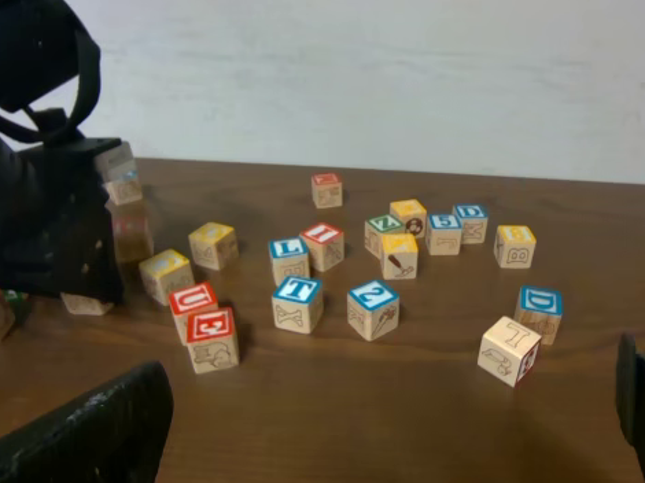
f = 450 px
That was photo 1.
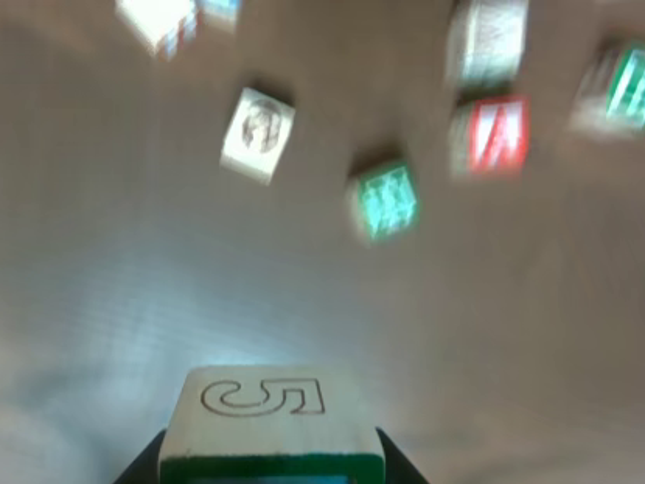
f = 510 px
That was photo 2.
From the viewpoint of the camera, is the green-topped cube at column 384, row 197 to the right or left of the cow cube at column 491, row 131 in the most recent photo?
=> left
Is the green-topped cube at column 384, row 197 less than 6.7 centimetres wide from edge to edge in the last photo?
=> yes
